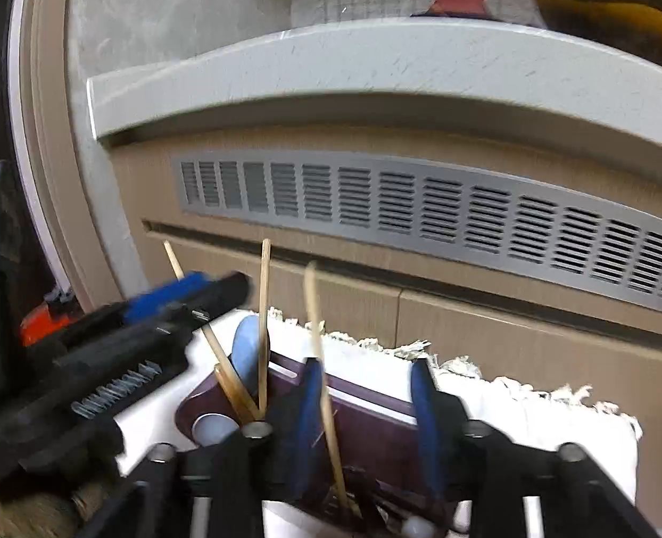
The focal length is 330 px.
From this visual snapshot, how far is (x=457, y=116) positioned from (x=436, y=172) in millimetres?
48

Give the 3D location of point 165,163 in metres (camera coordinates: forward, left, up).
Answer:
(0.388, 0.227, 0.143)

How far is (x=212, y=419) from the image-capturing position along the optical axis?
0.207m

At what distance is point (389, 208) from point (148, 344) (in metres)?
0.220

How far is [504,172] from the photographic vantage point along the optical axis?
0.675 feet

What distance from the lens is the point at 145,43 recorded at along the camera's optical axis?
0.423 meters

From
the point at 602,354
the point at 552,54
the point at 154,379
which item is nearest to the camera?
the point at 154,379

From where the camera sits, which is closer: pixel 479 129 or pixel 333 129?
pixel 479 129

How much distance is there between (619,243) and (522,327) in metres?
0.119

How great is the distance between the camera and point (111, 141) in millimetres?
438

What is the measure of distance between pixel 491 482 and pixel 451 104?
8.86 inches

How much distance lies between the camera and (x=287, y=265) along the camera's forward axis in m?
0.371

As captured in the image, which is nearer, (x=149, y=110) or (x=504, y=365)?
(x=504, y=365)

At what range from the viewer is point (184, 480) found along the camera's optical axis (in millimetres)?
66

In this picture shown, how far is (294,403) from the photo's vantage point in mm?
96

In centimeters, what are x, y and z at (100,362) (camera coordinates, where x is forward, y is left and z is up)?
(8.4, 7.5, -2.9)

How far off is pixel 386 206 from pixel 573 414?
28.3 centimetres

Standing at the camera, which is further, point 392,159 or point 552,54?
point 392,159

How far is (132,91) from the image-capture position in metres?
0.320

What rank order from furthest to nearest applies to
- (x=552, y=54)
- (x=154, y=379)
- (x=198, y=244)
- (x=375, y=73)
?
(x=198, y=244) → (x=375, y=73) → (x=552, y=54) → (x=154, y=379)

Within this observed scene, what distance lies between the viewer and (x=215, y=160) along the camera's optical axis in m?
0.339

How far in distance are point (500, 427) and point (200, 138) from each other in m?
0.437

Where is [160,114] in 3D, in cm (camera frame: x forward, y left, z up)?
(31.5, 20.2, 18.0)
